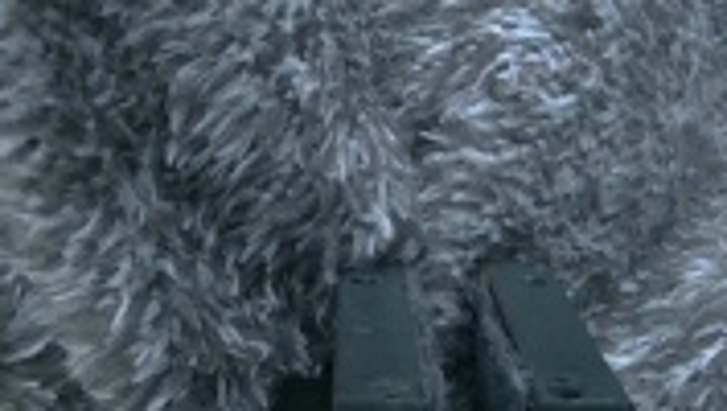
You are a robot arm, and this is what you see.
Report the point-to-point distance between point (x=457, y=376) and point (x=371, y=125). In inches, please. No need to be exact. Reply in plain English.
It's about 1 inch.
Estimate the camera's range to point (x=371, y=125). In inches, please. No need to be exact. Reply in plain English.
About 4 inches.
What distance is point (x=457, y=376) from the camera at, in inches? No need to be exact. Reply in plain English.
4 inches.
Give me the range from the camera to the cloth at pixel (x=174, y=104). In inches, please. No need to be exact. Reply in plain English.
Roughly 4 inches from the viewpoint.
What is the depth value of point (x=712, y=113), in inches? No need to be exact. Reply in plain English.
Around 5 inches.
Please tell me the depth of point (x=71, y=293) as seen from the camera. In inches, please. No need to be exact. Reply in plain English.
3 inches, roughly.
